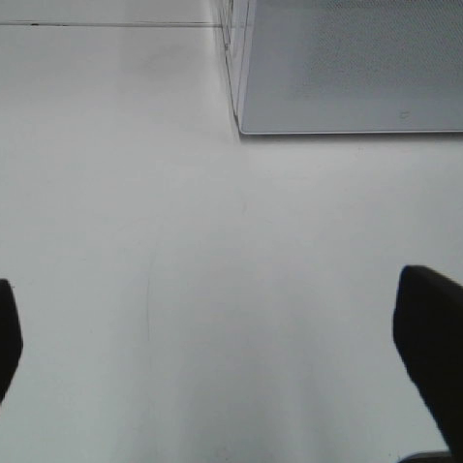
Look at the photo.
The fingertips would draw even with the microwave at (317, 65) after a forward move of 16in.
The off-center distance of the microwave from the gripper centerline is 4in right.
